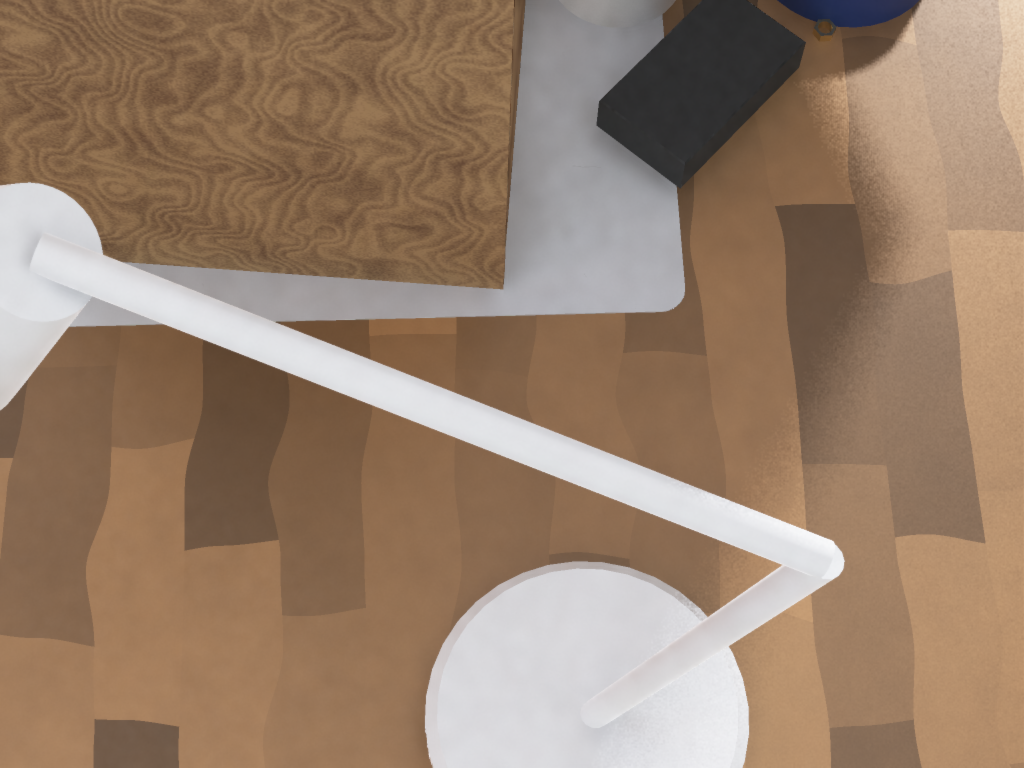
Q: Do you think pixel (406, 138) or the box at (699, 86) is closer to the camera?
[A] pixel (406, 138)
[B] the box at (699, 86)
A: [A]
Q: What's the camera depth reading for pixel (538, 648)?
[A] 82.1 cm
[B] 133.8 cm
[C] 50.4 cm
A: [A]
Q: Between the nut at (827, 25) and the box at (699, 86), what's the distance?
[A] 18.2 cm
[B] 4.1 cm
[C] 8.6 cm
[D] 1.9 cm
A: [C]
Q: How far from pixel (538, 648) is pixel (572, 651)?
[A] 3.1 cm
[B] 1.4 cm
A: [B]
Q: Give me the range from the camera to pixel (254, 74).
[A] 343.8 cm
[B] 76.1 cm
[C] 125.8 cm
[D] 208.0 cm
A: [B]
Q: Give me the range from the camera to pixel (656, 167).
[A] 93.4 cm
[B] 42.7 cm
[C] 19.5 cm
A: [A]
